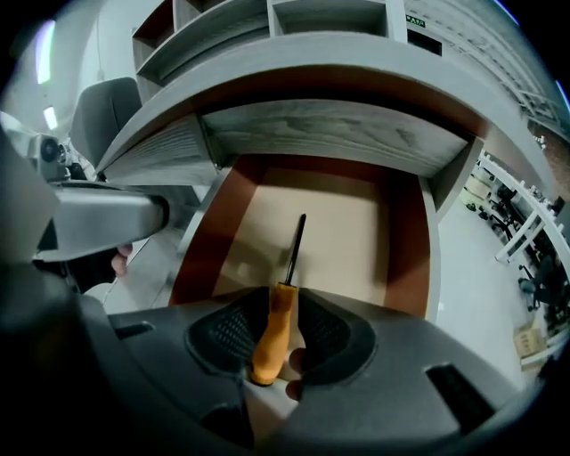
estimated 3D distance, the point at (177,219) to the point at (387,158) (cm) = 84
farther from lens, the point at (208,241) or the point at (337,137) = point at (208,241)
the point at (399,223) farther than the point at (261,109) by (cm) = 4
